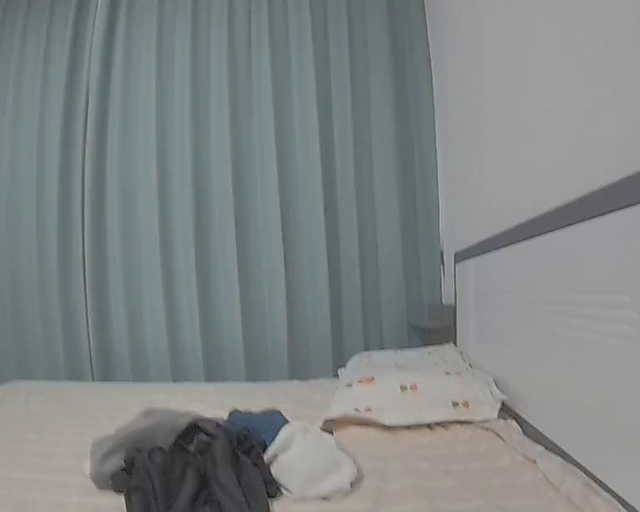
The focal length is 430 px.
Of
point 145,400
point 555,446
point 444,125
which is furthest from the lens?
point 444,125

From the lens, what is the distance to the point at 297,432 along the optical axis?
64.9 cm

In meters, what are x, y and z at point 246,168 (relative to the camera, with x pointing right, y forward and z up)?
(-0.335, 1.976, 0.404)

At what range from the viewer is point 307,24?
2033 millimetres

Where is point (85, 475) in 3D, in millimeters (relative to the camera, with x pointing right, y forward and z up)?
(-457, 688, -403)

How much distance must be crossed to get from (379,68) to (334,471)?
1871 millimetres

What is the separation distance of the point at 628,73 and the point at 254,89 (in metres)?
1.775

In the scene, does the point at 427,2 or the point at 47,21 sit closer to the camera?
the point at 427,2

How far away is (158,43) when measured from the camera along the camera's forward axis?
2.061 meters

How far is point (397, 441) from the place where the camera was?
32.89 inches

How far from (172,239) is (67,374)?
88.8 centimetres

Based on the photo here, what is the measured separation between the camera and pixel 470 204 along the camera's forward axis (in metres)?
1.388

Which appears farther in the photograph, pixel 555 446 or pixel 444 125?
pixel 444 125

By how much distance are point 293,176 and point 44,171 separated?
4.328 ft

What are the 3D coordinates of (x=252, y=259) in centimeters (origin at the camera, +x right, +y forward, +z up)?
(-30.5, 193.9, -1.4)

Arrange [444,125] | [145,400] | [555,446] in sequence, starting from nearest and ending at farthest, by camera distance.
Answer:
[555,446] < [145,400] < [444,125]

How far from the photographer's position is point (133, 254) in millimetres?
1968

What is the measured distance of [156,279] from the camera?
1.951 metres

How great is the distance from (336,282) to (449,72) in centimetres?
99.3

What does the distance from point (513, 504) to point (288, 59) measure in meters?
2.034

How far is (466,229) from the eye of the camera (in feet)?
4.686

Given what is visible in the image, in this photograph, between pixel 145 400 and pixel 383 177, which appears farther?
pixel 383 177

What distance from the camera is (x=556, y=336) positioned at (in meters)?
0.694
